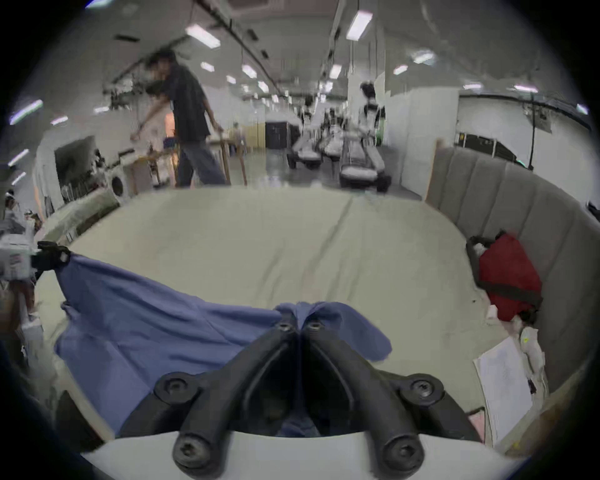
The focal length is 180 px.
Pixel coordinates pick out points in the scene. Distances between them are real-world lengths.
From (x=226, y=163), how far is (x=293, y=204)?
1.345 m

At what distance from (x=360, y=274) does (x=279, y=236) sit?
0.251 meters

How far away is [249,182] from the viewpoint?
9.421 feet

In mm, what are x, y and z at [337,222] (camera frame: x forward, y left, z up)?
(601, -128, 63)

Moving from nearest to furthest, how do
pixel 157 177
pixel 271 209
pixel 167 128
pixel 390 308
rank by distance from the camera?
pixel 390 308
pixel 271 209
pixel 157 177
pixel 167 128

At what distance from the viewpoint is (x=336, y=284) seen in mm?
361

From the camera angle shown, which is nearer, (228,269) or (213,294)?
(213,294)

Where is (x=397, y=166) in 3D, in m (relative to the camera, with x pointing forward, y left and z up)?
(2.747, -1.788, 1.356)

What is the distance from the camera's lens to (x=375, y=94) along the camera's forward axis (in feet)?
5.401

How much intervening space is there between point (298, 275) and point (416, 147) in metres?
2.975

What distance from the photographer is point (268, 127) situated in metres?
6.766

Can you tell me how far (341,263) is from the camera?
16.43 inches

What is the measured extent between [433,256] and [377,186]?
1947mm

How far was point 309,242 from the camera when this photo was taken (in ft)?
1.610

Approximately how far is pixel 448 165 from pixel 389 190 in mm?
2138

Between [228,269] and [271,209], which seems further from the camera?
[271,209]

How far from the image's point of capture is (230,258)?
1.392ft

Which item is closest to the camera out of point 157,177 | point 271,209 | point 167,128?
point 271,209

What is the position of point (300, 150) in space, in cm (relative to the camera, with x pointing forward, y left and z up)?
(344.4, -0.3, 188.8)

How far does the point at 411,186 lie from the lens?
2.476 meters

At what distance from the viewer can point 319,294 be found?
0.338m

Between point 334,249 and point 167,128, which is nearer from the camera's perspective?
point 334,249

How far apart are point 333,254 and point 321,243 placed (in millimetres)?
56
